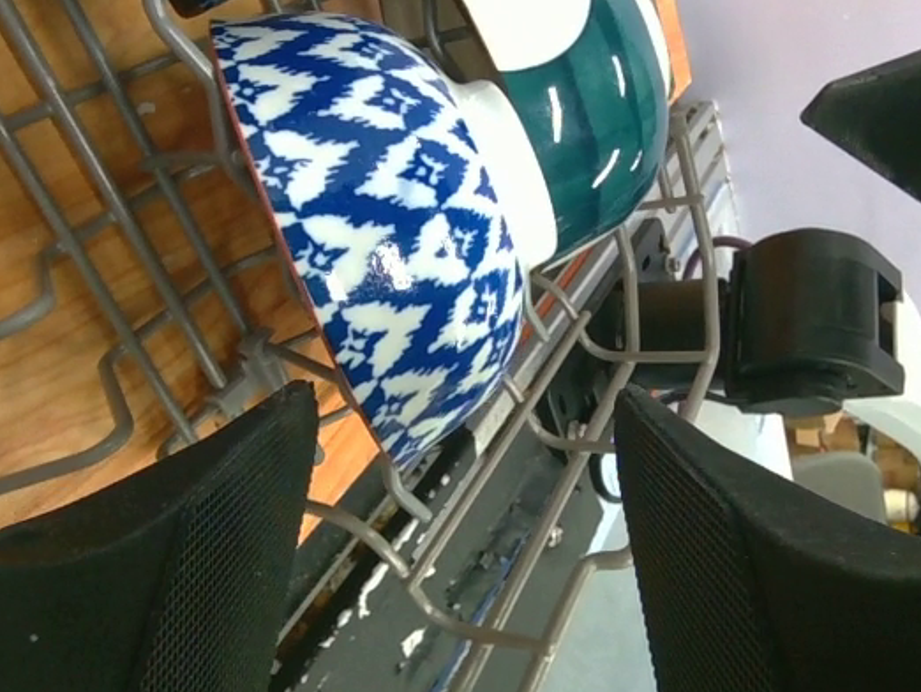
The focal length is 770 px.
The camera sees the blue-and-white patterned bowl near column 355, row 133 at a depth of 13.9 cm.
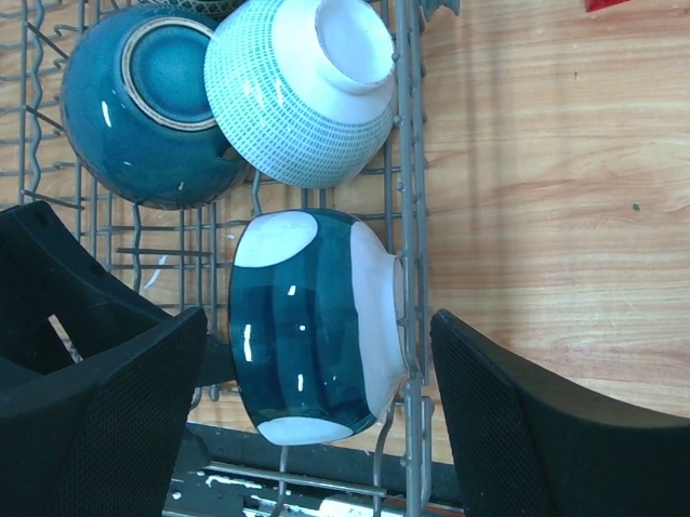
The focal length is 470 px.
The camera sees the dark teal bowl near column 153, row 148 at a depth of 24.3 cm.
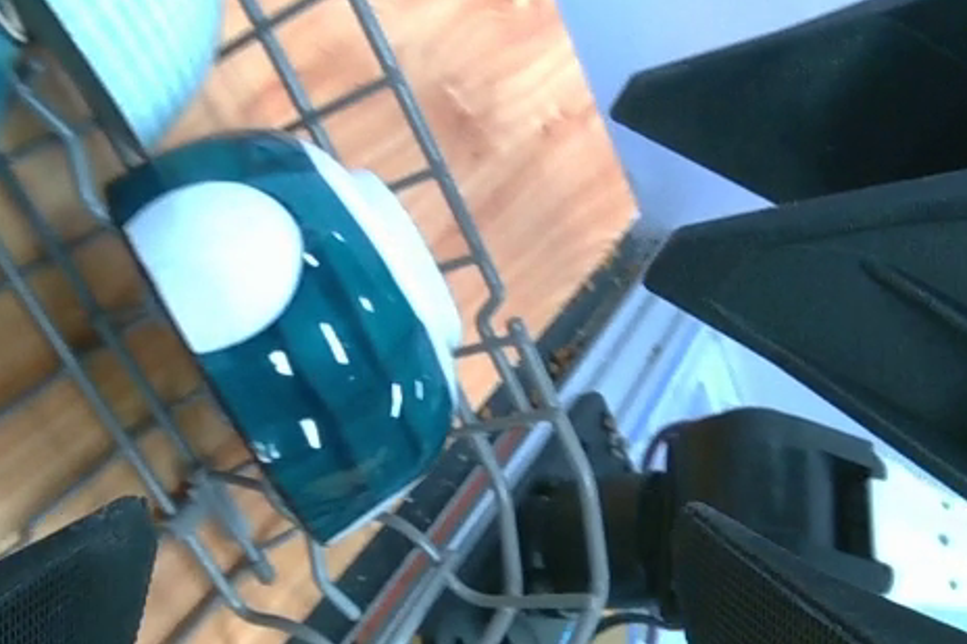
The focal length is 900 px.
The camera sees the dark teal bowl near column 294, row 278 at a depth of 19.8 cm.
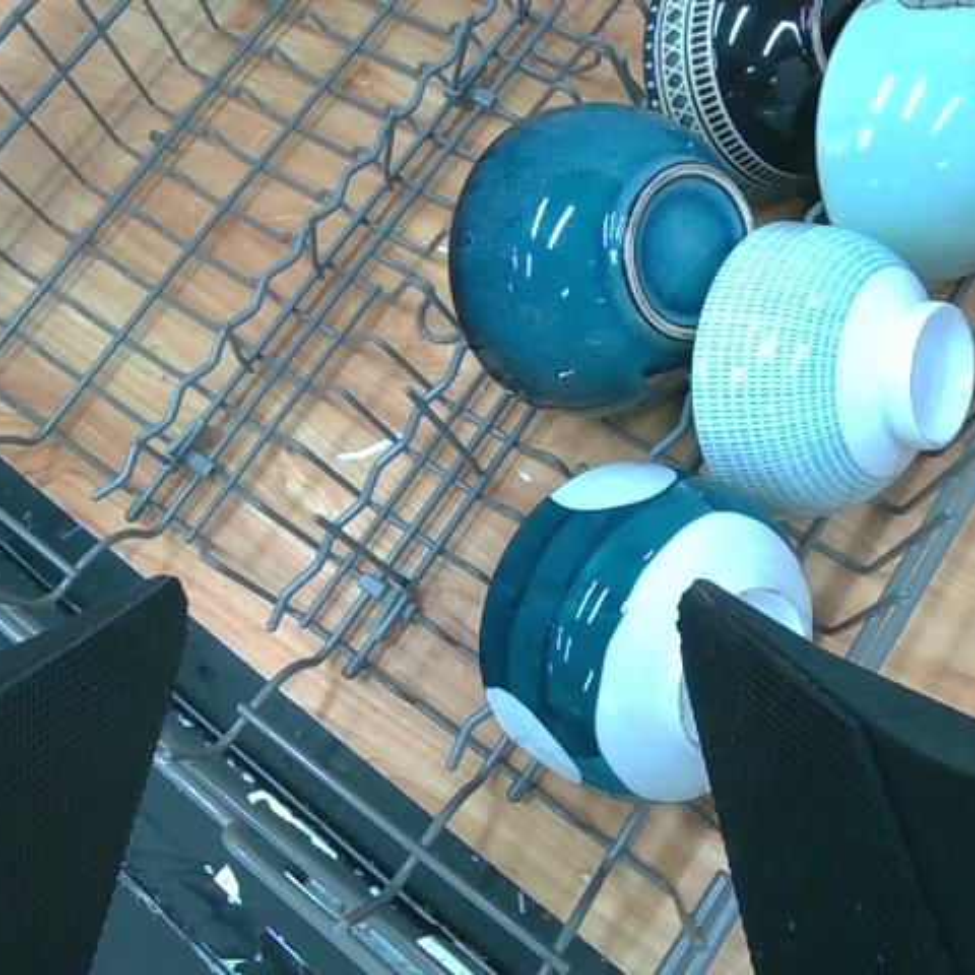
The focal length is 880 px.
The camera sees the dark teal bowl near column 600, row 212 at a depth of 29.0 cm.
